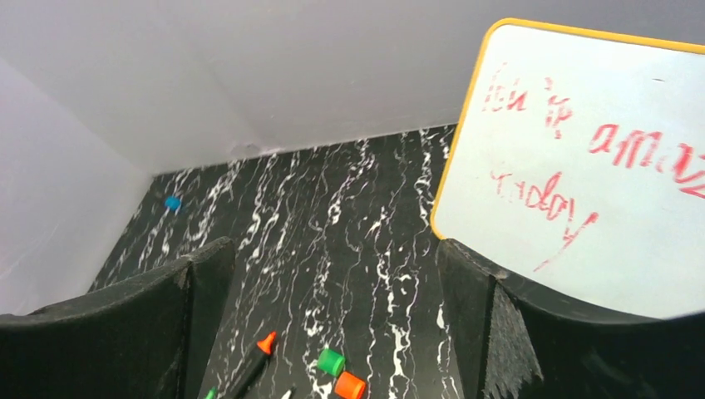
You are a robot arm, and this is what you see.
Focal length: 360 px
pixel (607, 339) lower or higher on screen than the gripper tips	lower
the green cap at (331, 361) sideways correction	left by 2.0 cm
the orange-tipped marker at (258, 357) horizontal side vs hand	left
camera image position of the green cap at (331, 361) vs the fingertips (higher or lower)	lower
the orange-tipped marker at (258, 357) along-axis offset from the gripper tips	7.8 cm
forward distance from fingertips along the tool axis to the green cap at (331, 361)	6.0 cm
